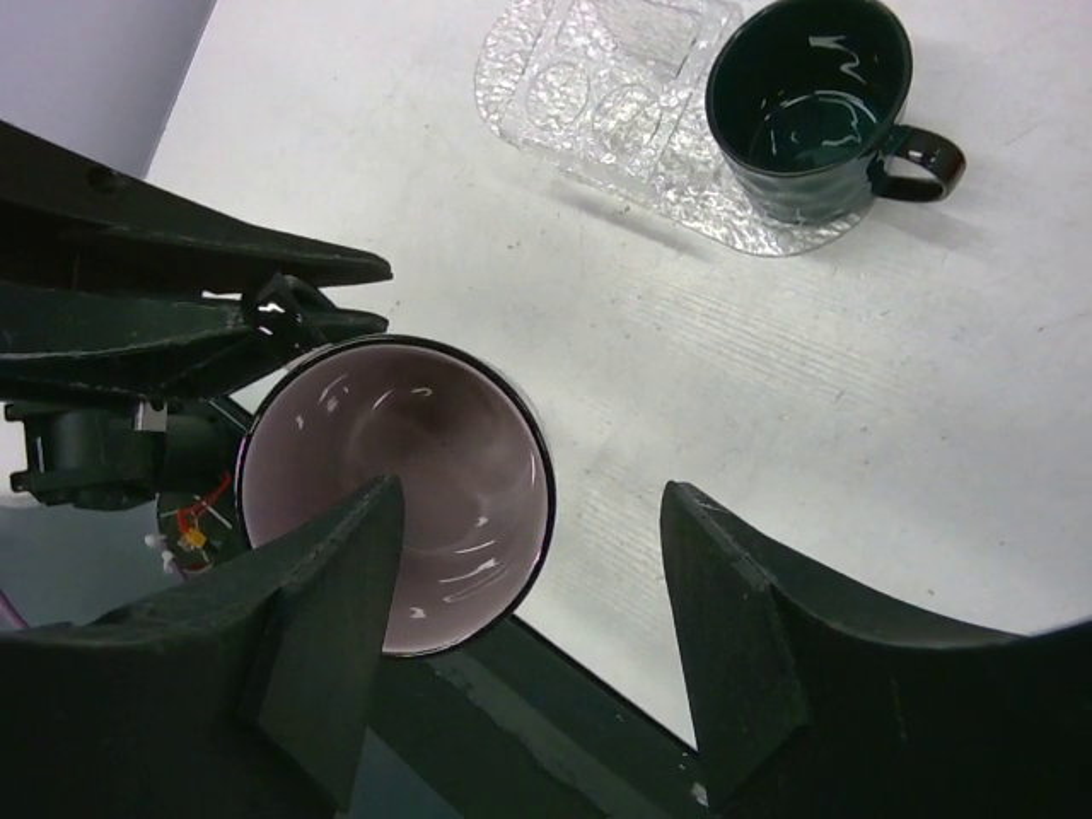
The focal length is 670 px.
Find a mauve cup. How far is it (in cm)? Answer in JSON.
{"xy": [369, 408], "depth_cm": 20.3}
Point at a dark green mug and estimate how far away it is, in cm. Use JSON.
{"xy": [809, 84], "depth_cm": 36.4}
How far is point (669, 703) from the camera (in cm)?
39.5
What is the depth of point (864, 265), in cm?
36.8
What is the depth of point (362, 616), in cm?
11.5
